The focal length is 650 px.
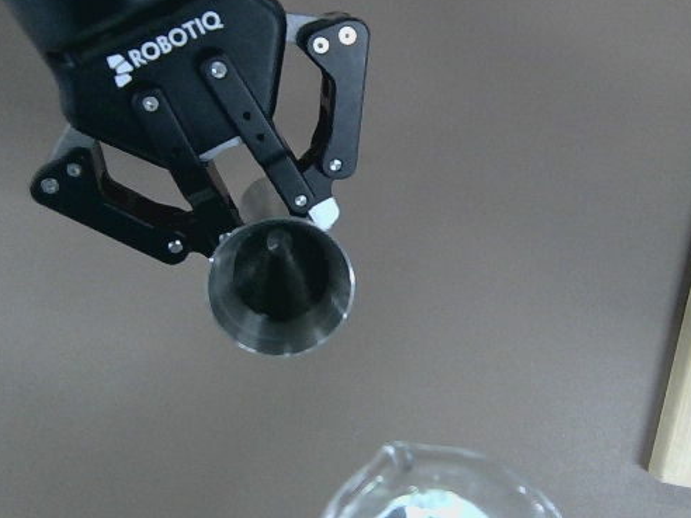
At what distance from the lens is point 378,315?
0.423m

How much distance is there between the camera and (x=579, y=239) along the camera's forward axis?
1.398 ft

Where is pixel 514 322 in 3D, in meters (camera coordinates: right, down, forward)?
(0.112, 0.042, 0.427)

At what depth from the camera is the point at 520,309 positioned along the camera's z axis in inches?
16.81

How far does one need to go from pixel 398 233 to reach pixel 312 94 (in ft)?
0.344

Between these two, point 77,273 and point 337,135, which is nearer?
point 337,135

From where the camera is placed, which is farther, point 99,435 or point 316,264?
point 99,435

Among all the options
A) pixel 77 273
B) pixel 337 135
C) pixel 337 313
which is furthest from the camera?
pixel 77 273

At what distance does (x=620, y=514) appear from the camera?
0.437 meters

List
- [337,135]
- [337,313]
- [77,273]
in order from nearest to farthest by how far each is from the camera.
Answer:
[337,313] → [337,135] → [77,273]

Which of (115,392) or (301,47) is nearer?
(301,47)

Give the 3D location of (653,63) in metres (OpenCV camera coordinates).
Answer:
(0.206, -0.130, 0.422)

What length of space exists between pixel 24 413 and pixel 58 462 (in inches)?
1.47

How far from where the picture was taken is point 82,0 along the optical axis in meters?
0.190

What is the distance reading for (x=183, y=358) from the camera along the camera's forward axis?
1.377 feet

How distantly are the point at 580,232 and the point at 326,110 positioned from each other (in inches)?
9.82

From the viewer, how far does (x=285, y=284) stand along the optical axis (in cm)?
22.7

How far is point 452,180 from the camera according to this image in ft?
1.381

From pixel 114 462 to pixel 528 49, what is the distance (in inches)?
14.82

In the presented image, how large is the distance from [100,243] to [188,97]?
21.9 cm

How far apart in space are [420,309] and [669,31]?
0.818ft

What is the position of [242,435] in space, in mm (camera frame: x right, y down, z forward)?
(-66, 114, 424)

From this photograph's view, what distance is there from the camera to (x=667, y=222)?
1.404 ft
